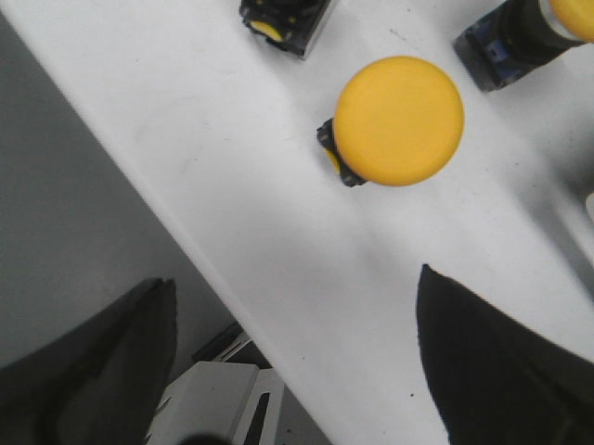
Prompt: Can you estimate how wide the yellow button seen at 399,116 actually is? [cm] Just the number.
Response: 3.8

